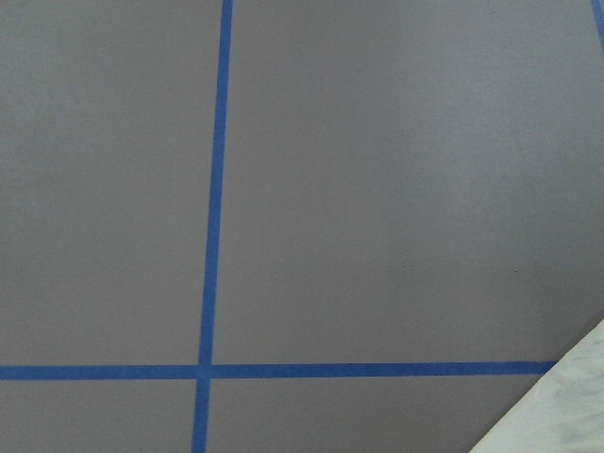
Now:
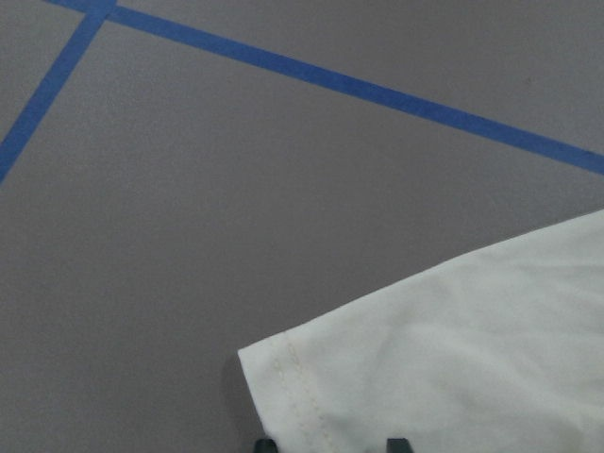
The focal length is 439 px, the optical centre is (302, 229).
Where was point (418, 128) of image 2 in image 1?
[417, 386]
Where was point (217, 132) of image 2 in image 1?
[310, 435]
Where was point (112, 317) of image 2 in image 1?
out of view
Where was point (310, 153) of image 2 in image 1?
[366, 427]
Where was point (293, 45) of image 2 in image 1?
[330, 354]
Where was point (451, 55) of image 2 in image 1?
[419, 326]
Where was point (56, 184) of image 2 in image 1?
out of view
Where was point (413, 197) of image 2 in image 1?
[429, 433]
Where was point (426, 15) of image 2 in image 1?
[396, 301]
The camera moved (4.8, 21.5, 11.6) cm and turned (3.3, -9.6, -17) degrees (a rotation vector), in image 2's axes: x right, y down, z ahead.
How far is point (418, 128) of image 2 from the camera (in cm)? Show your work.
Same point in image 1: (417, 386)
Lens distortion: small
With the camera's turn undone = (417, 386) rotated by (-3.3, 9.6, 17) degrees = (443, 464)
Disparity in y = 464 − 128 = 336 px
Pixels from centre = 464 − 229 = 235 px
Depth = (focal length × move down − pixels from centre × move ahead) ÷ disparity = (439 × 21.5 − 235 × 11.6) ÷ 336 = (9438.5 − 2726) ÷ 336 = 6712.5 ÷ 336 = 20.0 cm
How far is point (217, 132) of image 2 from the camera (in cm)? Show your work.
Same point in image 1: (310, 435)
Lens distortion: small
With the camera's turn undone = (310, 435) rotated by (-3.3, 9.6, 17) degrees = (318, 472)
Disparity in y = 472 − 132 = 340 px
Pixels from centre = 472 − 229 = 243 px
Depth = (focal length × move down − pixels from centre × move ahead) ÷ disparity = (439 × 21.5 − 243 × 11.6) ÷ 340 = (9438.5 − 2818.8) ÷ 340 = 6619.7 ÷ 340 = 19.5 cm
